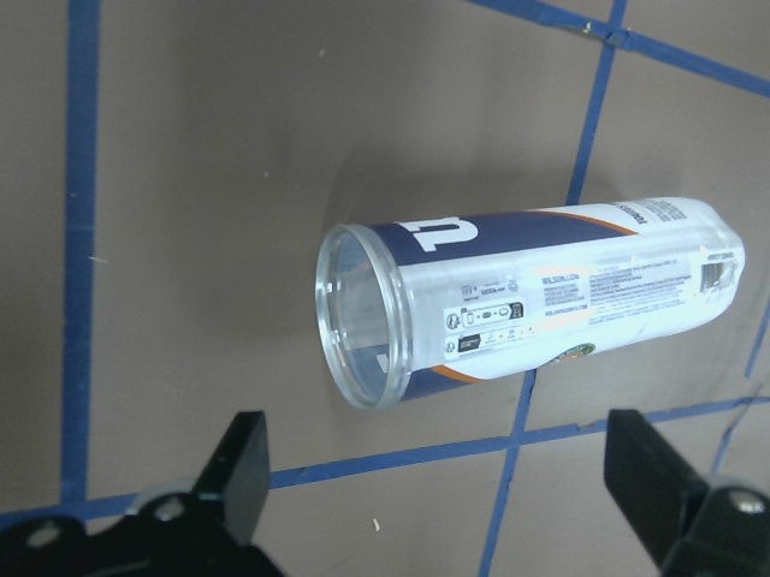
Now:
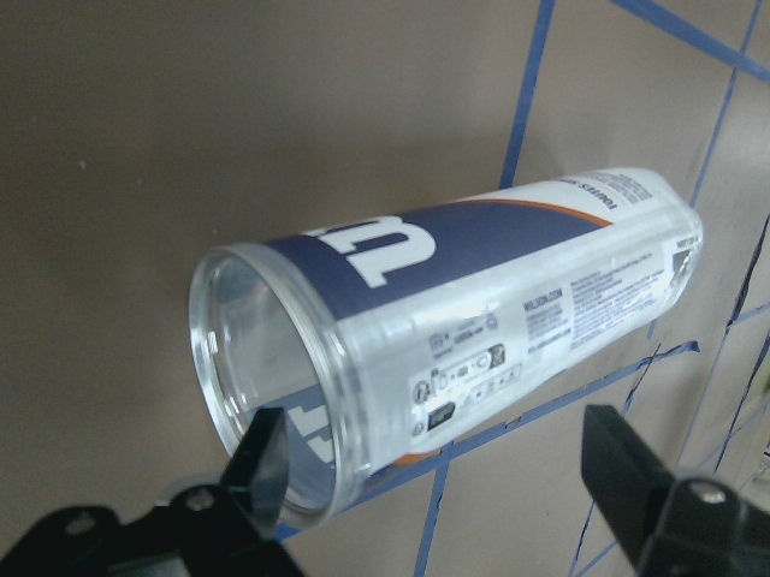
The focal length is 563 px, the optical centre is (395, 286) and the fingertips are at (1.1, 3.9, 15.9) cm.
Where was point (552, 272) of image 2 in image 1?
[572, 260]
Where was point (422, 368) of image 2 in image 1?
[454, 305]
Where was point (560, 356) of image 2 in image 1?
[578, 326]
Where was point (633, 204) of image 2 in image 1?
[664, 222]
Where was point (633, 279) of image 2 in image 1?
[654, 278]
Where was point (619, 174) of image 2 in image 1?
[660, 201]
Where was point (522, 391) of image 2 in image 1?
[544, 350]
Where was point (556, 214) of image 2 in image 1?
[585, 223]
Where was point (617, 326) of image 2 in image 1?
[640, 315]
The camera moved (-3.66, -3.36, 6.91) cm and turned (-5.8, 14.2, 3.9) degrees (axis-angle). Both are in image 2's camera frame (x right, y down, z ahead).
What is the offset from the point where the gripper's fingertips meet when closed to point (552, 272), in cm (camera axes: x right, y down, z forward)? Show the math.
Same point in image 1: (572, 260)
Lens distortion: small
Corrected for the turn = (572, 260) rotated by (5.8, -14.2, -3.9) degrees = (424, 198)
Shift in x = 424 - 552 = -128 px
Pixels from centre = 424 - 395 = 29 px
Depth = (focal length * move right - pixels from centre * move ahead) / shift = (563 * (-3.66) - 29 * 6.91) / (-128) = (-2060.58 - 200.39) / (-128) = -2260.97 / (-128) = 17.7 cm
Right of the camera = (x - centre x) * depth / focal length = (552 - 395) * 17.7 / 563 = 4.9 cm
Down from the camera = (y - centre y) * depth / focal length = (272 - 286) * 17.7 / 563 = -0.4 cm
Offset = (right, down, depth) - fingertips = (4.9, -0.4, 17.7) - (1.1, 3.9, 15.9) = (3.8, -4.3, 1.8) cm
Between the fingers? no
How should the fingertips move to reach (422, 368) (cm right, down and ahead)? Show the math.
Same point in image 1: (454, 305)
Lens distortion: small
Corrected for the turn = (454, 305) rotated by (5.8, -14.2, -3.9) degrees = (313, 248)
Shift in y = 248 - 368 = -120 px
Pixels from centre = 248 - 286 = -38 px
Depth = (focal length * move down - pixels from centre * move ahead) / shift = (563 * (-3.36) - (-38) * 6.91) / (-120) = (-1891.68 - (-262.58)) / (-120) = -1629.1 / (-120) = 13.6 cm
Right of the camera = (x - centre x) * depth / focal length = (422 - 395) * 13.6 / 563 = 0.7 cm
Down from the camera = (y - centre y) * depth / focal length = (368 - 286) * 13.6 / 563 = 2.0 cm
Offset = (right, down, depth) - fingertips = (0.7, 2.0, 13.6) - (1.1, 3.9, 15.9) = (-0.4, -1.9, -2.3) cm
Between the fingers? no
